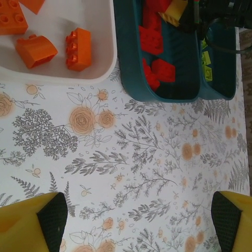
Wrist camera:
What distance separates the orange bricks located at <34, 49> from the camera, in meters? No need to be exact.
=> 0.24 m
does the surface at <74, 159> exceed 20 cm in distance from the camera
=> yep
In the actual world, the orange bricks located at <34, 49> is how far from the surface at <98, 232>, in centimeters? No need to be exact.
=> 26 cm
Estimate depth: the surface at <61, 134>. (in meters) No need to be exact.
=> 0.28 m
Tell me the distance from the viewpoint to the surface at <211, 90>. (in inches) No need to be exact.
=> 16 in
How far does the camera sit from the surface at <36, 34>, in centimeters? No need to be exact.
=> 27 cm
